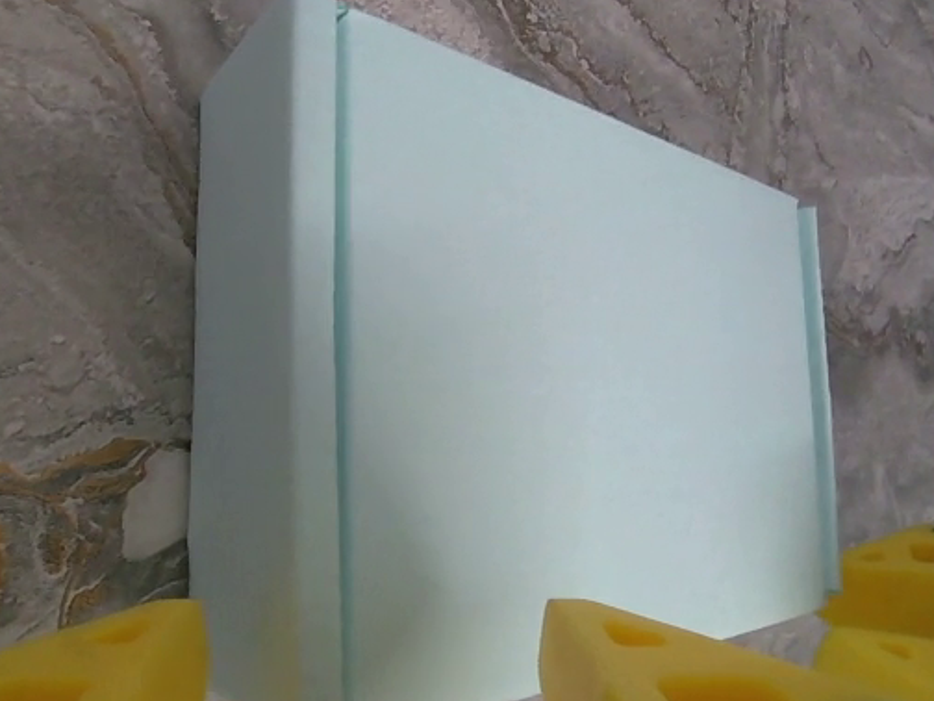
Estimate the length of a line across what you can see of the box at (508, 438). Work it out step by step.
Physical size ≈ 10.3 cm
Endpoints: (493, 68), (520, 698)
Apparent size = √((520 − 493)² + (698 − 68)²) = 631 px
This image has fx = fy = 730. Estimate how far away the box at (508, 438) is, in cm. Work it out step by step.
Depth = focal length × physical size / apparent size = 730 × 10.3 / 631 = 11.9 cm
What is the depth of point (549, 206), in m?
0.129
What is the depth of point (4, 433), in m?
0.111
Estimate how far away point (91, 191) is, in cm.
12.2
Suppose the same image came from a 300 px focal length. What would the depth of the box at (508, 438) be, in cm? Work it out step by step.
Depth = focal length × physical size / apparent size = 300 × 10.3 / 631 = 4.9 cm
